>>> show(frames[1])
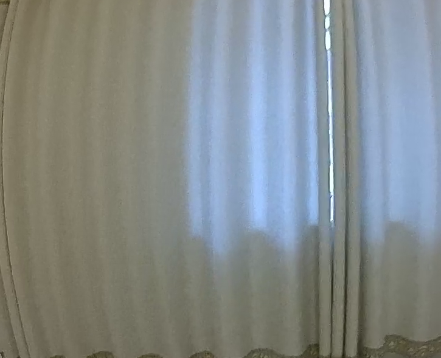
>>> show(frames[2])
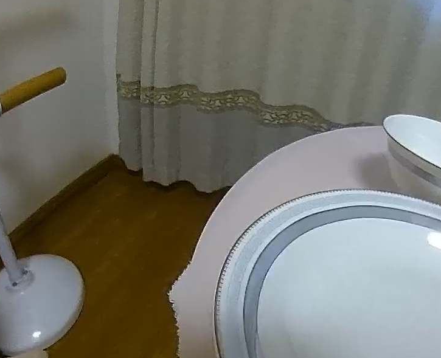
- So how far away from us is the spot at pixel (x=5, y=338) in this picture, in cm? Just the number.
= 98
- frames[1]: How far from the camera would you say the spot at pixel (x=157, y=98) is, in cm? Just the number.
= 126
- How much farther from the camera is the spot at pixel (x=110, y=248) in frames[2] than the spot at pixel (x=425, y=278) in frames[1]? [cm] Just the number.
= 23
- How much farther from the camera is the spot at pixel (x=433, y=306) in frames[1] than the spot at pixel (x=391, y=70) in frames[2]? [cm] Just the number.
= 17
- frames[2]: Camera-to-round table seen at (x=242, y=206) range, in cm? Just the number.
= 27
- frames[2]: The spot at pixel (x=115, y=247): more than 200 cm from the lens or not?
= no
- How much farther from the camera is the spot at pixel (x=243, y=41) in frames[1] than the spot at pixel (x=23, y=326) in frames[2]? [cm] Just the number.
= 20
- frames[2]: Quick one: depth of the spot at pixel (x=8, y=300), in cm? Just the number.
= 108
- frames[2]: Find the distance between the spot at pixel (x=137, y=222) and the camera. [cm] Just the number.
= 148
